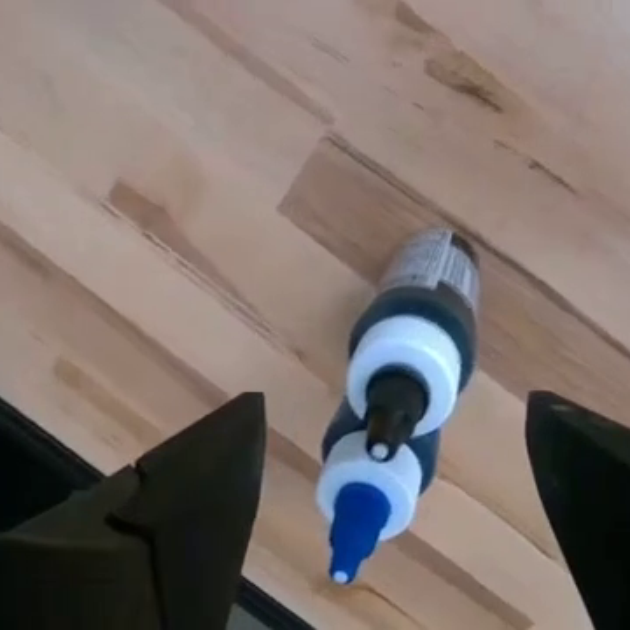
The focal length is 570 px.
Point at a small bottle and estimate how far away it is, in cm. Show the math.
Pixel: (412, 366)
Endpoints: (346, 389), (443, 424)
Size in the image = sqrt((443 - 346)^2 + (424 - 389)^2) = 103 px
True size: about 2.5 cm
Depth = focal length * true size / size in the image = 570 * 2.5 / 103 = 13.8 cm
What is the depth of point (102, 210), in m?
0.244
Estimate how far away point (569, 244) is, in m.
0.204
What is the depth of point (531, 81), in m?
0.188
